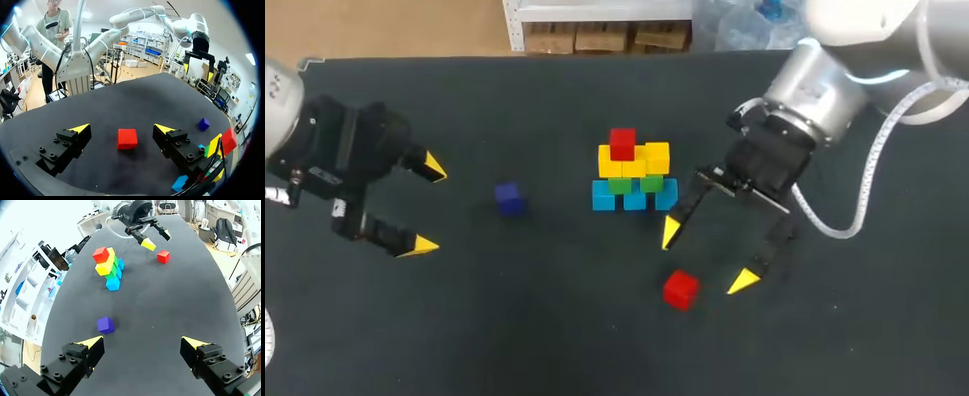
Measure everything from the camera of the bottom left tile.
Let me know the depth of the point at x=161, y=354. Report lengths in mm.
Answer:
Approximately 193 mm.
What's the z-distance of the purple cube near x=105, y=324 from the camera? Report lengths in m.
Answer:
About 0.237 m.
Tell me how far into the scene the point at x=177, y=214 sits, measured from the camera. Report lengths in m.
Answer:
It's about 0.565 m away.
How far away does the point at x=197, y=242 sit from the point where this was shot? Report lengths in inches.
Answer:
Looks like 13.4 in.
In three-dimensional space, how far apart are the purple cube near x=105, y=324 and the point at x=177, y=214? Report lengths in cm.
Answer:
86.7 cm
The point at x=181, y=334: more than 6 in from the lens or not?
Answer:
yes
